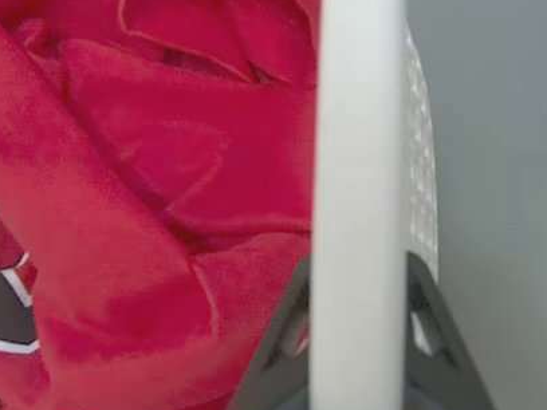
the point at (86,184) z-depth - 6.4 inches
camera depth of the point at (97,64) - 6.9 inches
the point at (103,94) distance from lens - 6.9 inches
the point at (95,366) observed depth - 6.6 inches
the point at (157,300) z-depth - 6.4 inches
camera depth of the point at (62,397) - 6.7 inches
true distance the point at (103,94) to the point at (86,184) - 1.1 inches
